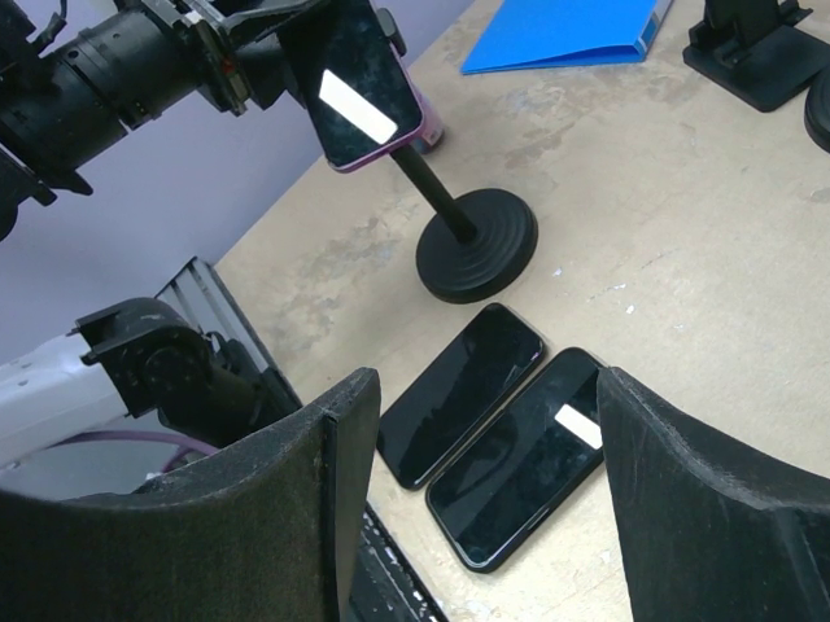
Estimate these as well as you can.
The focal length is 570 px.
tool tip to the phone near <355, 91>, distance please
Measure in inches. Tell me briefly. Around 11.5 inches to the phone near <355, 91>.
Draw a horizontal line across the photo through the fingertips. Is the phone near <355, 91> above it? Yes.
